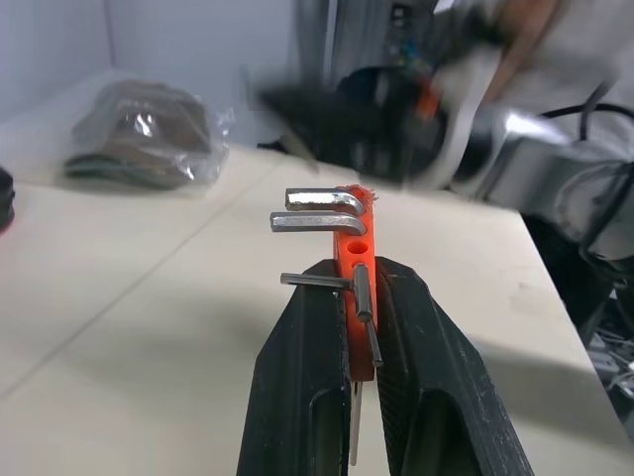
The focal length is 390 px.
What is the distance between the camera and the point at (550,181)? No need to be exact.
0.22 m.
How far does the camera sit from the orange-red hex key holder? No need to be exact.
0.09 m.
